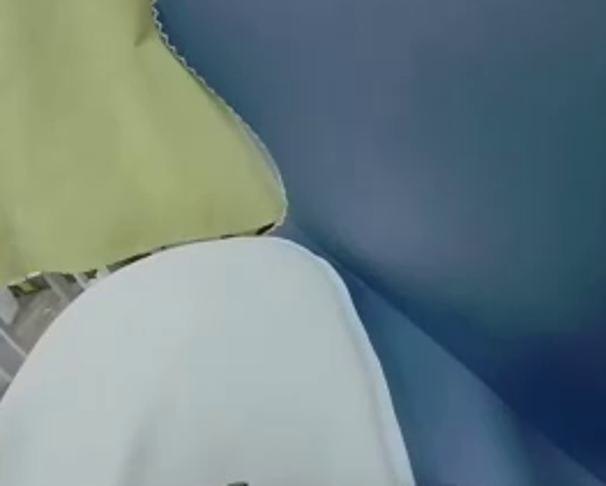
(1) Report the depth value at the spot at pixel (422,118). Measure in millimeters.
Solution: Depth: 140 millimeters.
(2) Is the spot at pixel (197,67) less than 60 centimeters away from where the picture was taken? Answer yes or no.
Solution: yes
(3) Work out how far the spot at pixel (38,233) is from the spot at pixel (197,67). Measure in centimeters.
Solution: roughly 28.4 centimeters
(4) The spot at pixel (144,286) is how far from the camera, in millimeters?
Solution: 233 millimeters.
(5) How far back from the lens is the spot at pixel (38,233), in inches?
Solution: I'd estimate 15.5 inches.
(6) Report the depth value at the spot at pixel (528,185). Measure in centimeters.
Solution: I'd say 10.7 centimeters.
